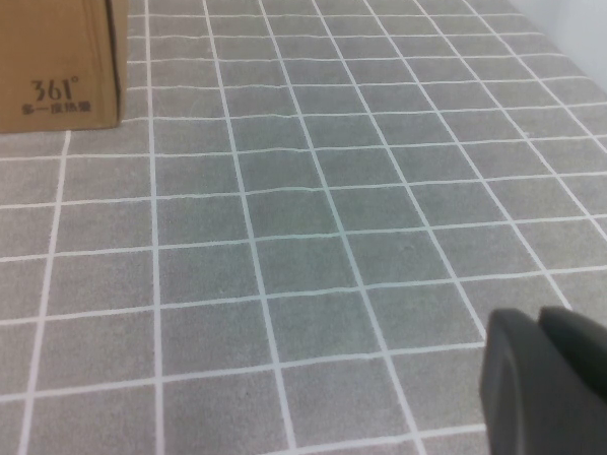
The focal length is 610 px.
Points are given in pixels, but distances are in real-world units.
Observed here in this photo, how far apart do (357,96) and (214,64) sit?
11.9 centimetres

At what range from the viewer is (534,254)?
0.351 meters

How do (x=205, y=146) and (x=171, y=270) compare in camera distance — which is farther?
(x=205, y=146)

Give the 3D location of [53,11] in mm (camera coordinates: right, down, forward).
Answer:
(-142, -122, 356)

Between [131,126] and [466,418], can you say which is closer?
[466,418]

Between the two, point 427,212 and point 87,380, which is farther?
point 427,212

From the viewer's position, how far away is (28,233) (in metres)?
0.334

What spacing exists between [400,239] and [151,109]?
20.6cm

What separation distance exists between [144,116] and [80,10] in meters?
0.089

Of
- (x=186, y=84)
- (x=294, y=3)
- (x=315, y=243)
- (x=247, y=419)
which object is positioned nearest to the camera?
(x=247, y=419)

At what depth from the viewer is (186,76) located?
480 mm

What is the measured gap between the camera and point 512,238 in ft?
1.183

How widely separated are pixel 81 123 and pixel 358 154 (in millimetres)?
184

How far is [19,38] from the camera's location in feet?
1.190

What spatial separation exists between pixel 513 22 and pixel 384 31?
0.441ft

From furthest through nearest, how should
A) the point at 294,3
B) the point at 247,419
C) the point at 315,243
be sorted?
the point at 294,3 > the point at 315,243 > the point at 247,419

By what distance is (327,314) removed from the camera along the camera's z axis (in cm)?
30.3

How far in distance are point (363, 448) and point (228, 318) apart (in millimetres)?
89

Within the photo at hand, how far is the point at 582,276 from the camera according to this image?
0.341 meters

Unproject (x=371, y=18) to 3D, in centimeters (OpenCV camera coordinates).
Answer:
(6.4, -19.8, 59.3)

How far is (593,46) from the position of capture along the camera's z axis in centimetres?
57.9

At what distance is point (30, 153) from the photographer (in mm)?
391

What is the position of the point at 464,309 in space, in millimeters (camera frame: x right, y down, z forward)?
(82, 42, 314)
